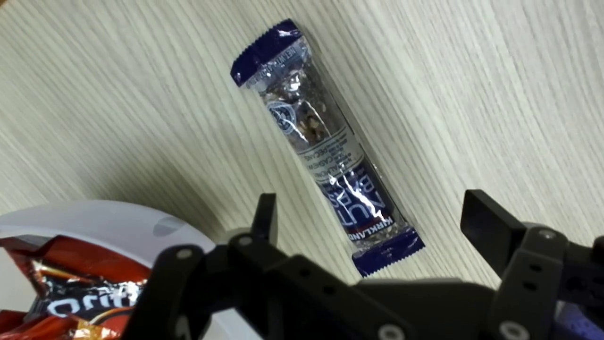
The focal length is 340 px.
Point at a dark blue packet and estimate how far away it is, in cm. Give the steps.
Location: (325, 156)
Edge pixels: (257, 38), (388, 265)
Size in pixels = √((388 - 257)² + (265 - 38)²) = 262 px
Physical size ≈ 16.1 cm
Depth = focal length · physical size / size in pixels = 340 · 16.1 / 262 = 20.9 cm
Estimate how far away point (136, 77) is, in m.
0.213
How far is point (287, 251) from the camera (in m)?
0.247
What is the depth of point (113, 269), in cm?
19.0
